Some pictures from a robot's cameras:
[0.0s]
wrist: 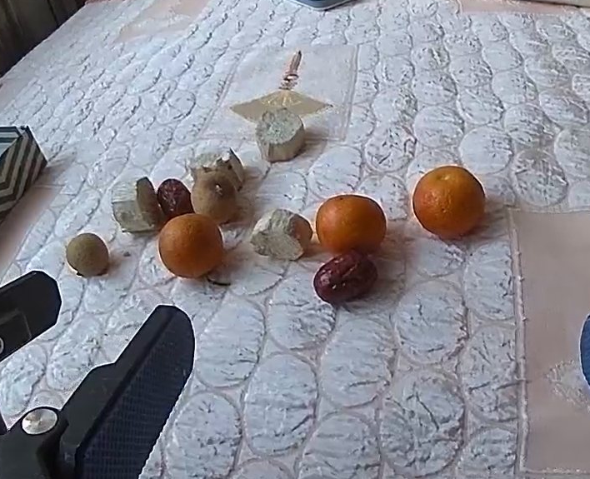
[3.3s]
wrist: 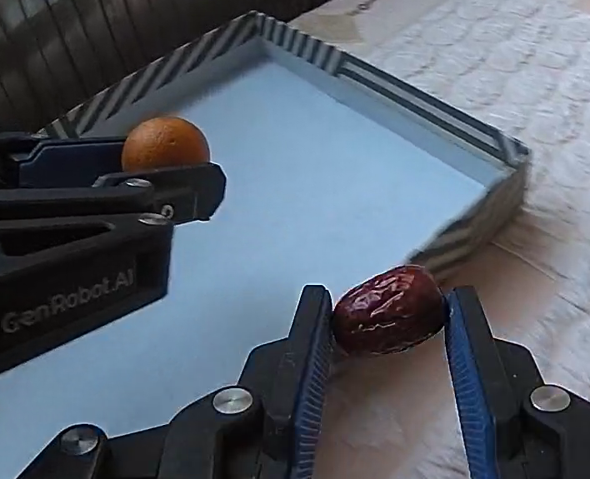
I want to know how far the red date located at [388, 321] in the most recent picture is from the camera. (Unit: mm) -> 114 millimeters from the camera.
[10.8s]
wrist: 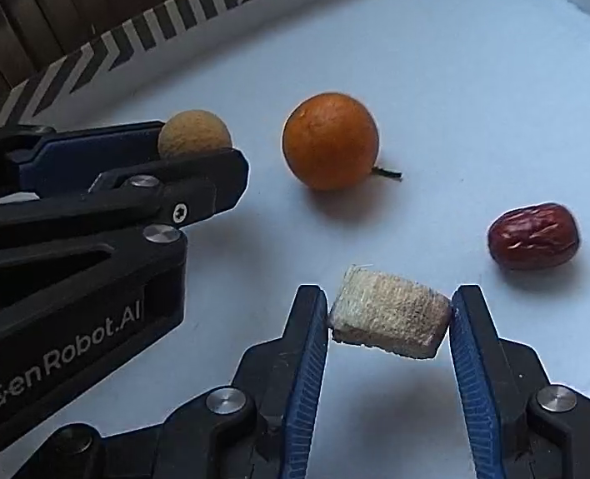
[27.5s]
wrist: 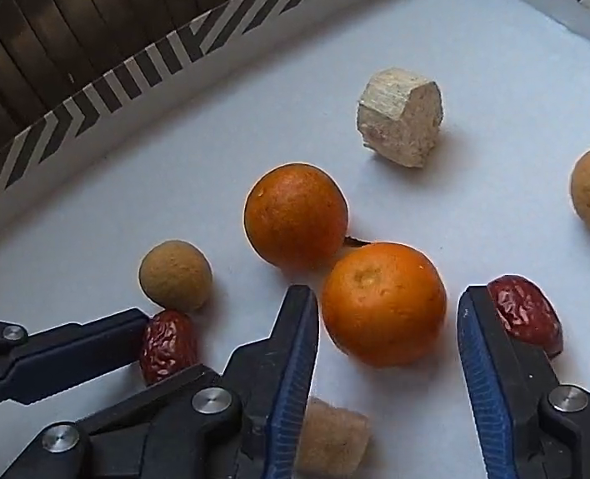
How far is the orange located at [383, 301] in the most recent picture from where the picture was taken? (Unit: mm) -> About 125 millimeters from the camera.
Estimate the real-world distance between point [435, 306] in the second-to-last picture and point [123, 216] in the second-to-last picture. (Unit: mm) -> About 69 millimeters, straight-line.
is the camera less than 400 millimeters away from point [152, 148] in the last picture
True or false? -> True
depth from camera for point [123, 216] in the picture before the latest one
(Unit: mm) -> Maybe 101 millimeters.
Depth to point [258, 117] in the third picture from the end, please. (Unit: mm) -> Roughly 306 millimeters from the viewpoint.
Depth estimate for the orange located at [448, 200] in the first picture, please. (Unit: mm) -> Looks like 222 millimeters.
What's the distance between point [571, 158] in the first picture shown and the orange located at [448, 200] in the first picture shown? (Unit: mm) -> Straight line: 91 millimeters.
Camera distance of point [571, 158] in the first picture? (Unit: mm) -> Close to 251 millimeters.
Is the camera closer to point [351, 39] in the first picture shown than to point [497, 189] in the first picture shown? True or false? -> False
